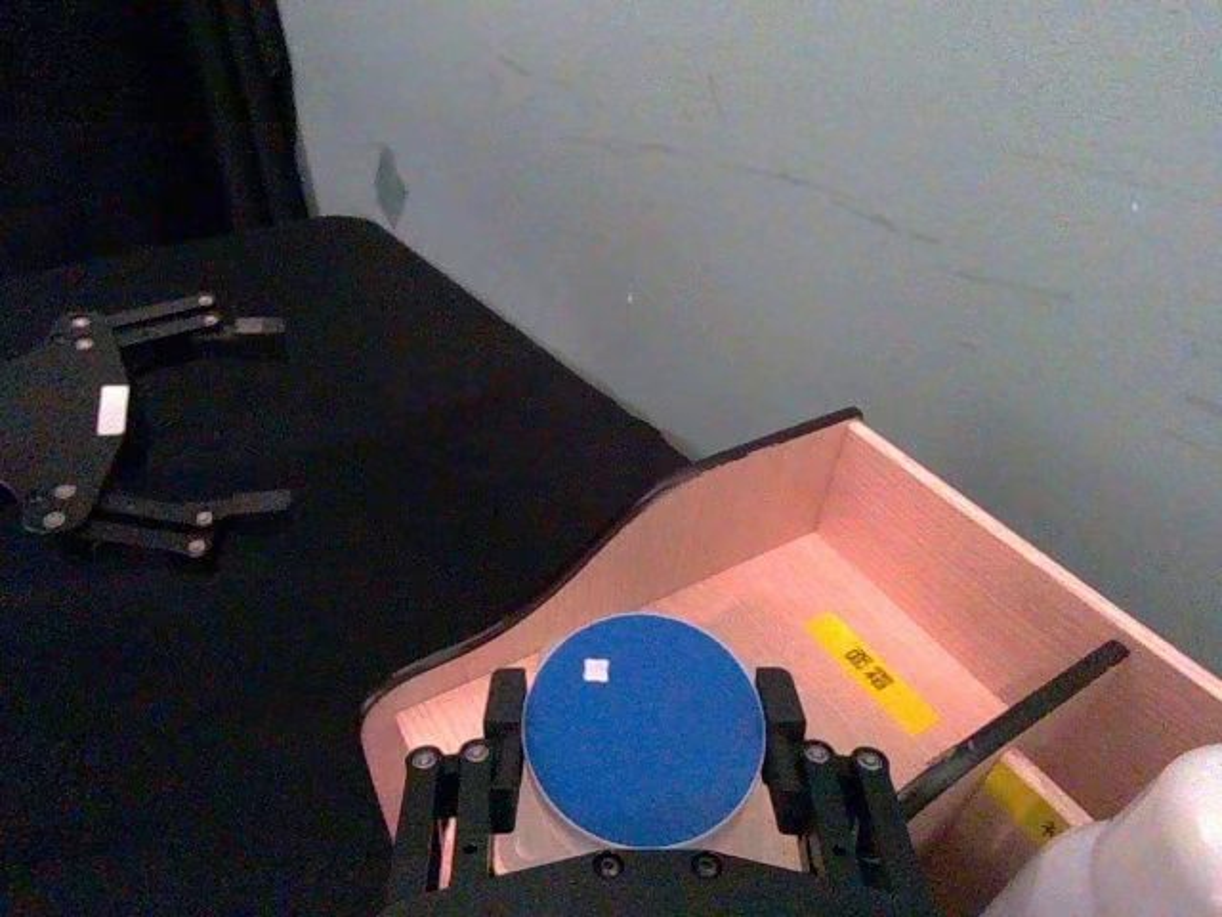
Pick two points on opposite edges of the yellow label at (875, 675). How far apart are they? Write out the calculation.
True size ≈ 4.9 cm
Edges: (818, 617), (927, 727)
Size in pixels = √((927 - 818)² + (727 - 617)²) = 155 px
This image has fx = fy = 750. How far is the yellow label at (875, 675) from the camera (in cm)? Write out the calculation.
Distance from the camera = focal length × true size / size in pixels = 750 × 4.9 / 155 = 23.7 cm
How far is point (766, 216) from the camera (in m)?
0.356
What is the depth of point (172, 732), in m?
0.310
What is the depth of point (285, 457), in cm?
45.2
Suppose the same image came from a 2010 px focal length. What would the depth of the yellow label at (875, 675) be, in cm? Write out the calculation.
Distance from the camera = focal length × true size / size in pixels = 2010 × 4.9 / 155 = 63.5 cm
